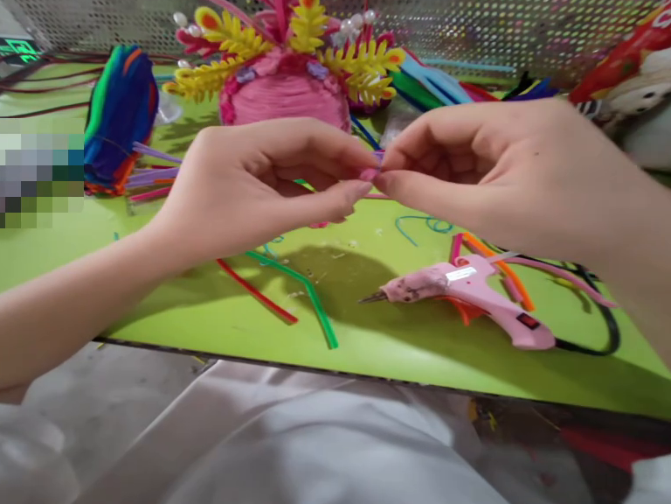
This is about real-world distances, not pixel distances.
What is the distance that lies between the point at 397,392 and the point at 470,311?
0.561 ft

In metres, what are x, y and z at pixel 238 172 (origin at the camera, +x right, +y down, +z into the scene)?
(-0.042, -0.045, 0.115)

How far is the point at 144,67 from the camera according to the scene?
1.134 feet

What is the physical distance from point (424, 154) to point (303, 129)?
6.7 cm

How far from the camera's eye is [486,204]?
11.7cm

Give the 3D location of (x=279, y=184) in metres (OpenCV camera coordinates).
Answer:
(-0.034, -0.053, 0.162)

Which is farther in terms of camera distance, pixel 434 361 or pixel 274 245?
pixel 274 245

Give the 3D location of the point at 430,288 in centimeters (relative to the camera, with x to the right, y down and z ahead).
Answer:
(7.6, 4.0, 23.3)

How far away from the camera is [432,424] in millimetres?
302

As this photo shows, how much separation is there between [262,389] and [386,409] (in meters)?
0.140

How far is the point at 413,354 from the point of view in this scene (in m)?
0.218

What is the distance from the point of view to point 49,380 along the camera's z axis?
2.491 feet

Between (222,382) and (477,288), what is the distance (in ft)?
1.023

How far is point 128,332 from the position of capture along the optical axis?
20.4 cm

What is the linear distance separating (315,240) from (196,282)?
12.6 centimetres

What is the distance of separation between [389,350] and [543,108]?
204 mm

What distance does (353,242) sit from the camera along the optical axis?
0.283 metres

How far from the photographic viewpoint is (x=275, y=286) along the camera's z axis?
241 millimetres

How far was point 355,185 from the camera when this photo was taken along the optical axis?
0.451 feet
